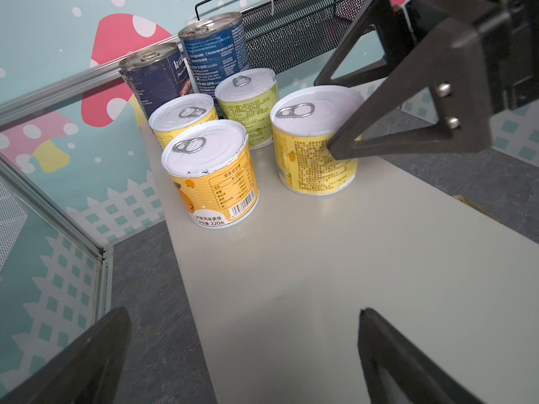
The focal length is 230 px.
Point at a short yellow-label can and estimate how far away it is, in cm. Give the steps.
Pixel: (308, 115)
Edges: (309, 194), (318, 86)
Apparent size = sqrt((318 - 309)**2 + (194 - 86)**2) = 108 px
Physical size ~ 9.4 cm
Depth = focal length * physical size / apparent size = 230 * 9.4 / 108 = 20.0 cm
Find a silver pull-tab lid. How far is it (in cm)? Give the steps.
Pixel: (185, 146)
Edges: (172, 150), (206, 142)
Apparent size = sqrt((206 - 172)**2 + (150 - 142)**2) = 35 px
Physical size ~ 3.1 cm
Depth = focal length * physical size / apparent size = 230 * 3.1 / 35 = 20.4 cm
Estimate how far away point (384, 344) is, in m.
0.08
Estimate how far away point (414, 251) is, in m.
0.16
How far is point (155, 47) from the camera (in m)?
0.29
